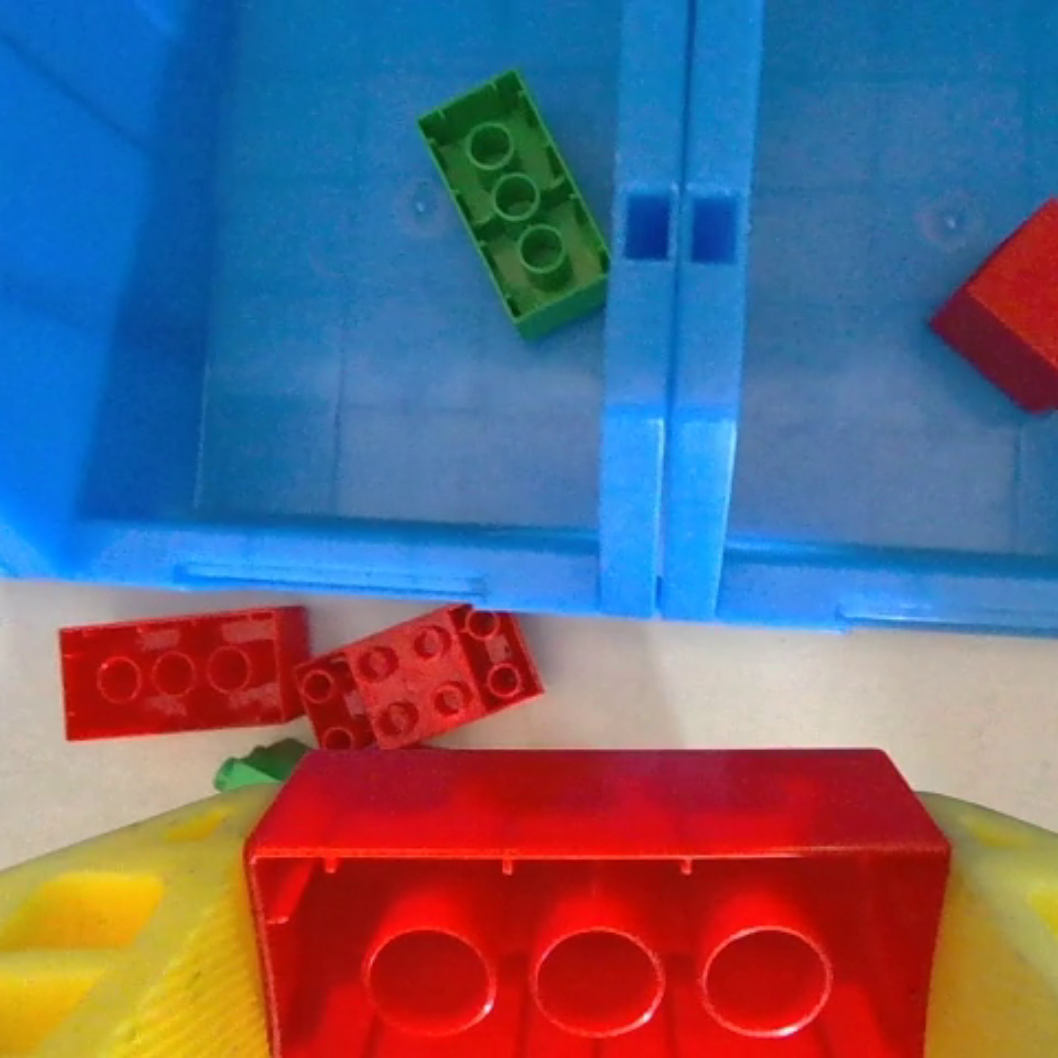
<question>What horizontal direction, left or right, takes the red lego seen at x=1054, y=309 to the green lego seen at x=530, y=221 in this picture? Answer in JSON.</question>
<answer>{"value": "left"}</answer>
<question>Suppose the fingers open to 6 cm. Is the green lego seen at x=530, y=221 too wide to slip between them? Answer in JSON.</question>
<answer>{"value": false}</answer>
